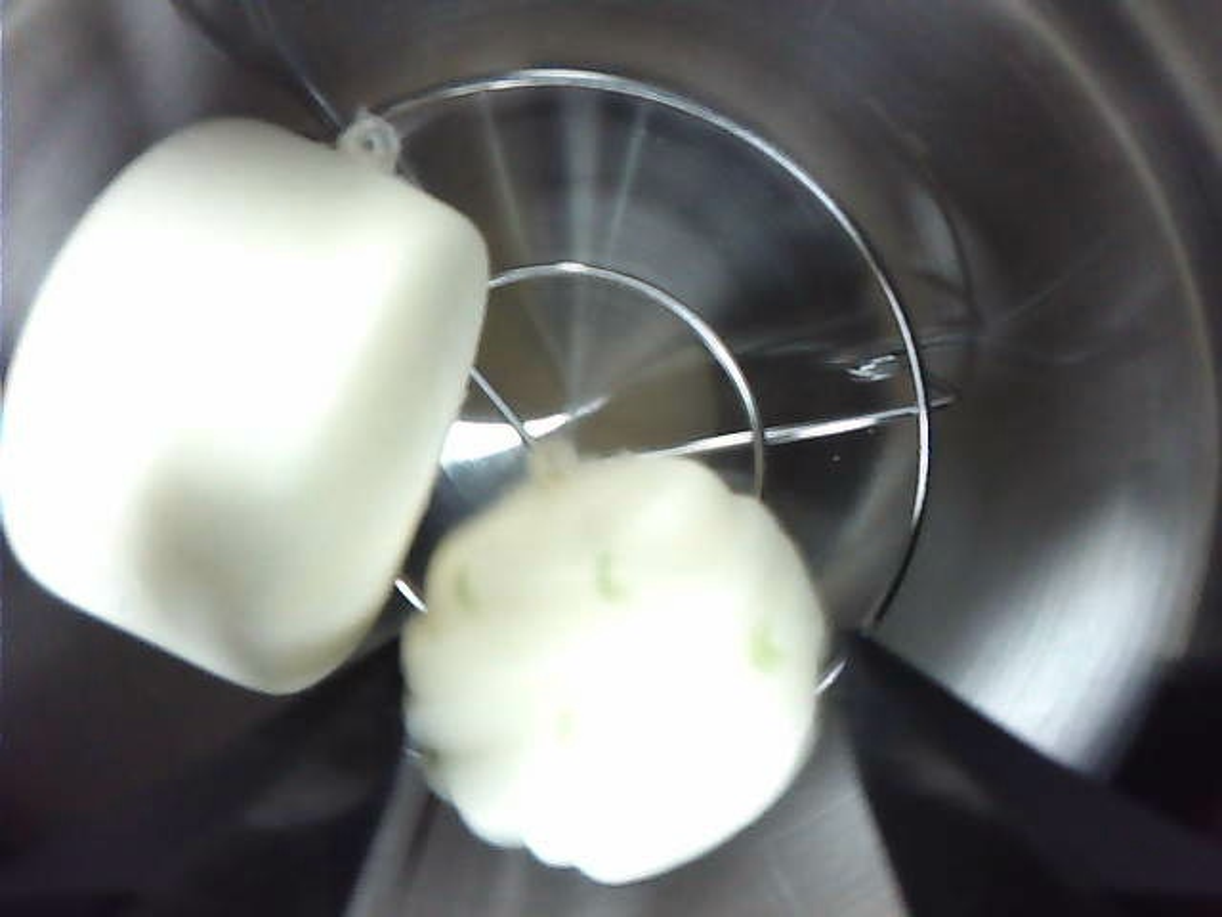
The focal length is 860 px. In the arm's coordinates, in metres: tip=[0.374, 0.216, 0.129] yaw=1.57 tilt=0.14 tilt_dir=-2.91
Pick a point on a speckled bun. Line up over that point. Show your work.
Speckled bun: pixel (611, 658)
Where the gripper would land: (633, 662)
Error right in the image ≈ -0.002 m
Error up in the image ≈ 0.009 m
Image right, in the arm's axes = (cos(yaw), sin(yaw)) = (cos(1.57), sin(1.57)) = (0.001, 1.000)
Image up, in the arm's axes = (-sin(yaw), cos(yaw)) = (-1.000, 0.001)
Move = error right × image right + error up × image up = -0.002 × (0.001, 1.000) + 0.009 × (-1.000, 0.001) = (-0.009, -0.002) m
Target = tip + move = (0.374, 0.216) + (-0.009, -0.002) = (0.365, 0.214) m
Distance to move = √((-0.009)² + (-0.002)²) = 0.009 m
Already lined up (within 0.02 m)? 0.009 < 0.02, so yes
